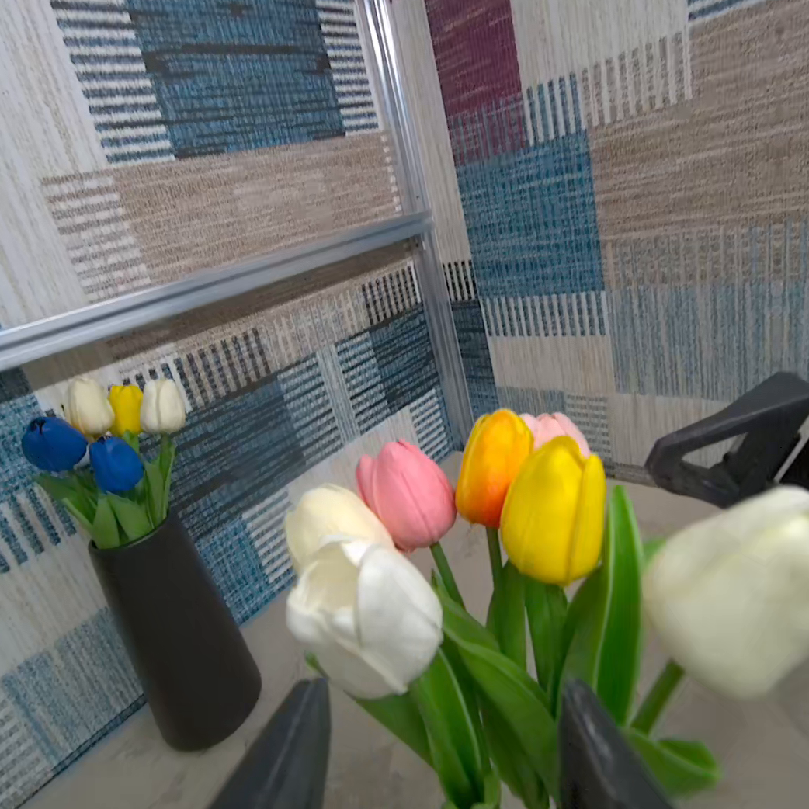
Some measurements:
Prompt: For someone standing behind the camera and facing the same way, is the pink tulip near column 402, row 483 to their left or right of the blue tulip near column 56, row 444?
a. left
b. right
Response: b

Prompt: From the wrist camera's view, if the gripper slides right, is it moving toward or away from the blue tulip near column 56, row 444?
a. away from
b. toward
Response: a

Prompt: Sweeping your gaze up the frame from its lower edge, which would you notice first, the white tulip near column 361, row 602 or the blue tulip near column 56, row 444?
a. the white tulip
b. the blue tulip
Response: a

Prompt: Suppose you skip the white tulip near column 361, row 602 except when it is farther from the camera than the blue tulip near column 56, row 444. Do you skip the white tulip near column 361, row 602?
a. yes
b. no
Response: a

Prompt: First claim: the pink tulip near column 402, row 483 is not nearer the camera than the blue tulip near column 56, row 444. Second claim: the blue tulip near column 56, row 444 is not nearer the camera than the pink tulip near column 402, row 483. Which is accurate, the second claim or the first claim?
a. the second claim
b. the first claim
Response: a

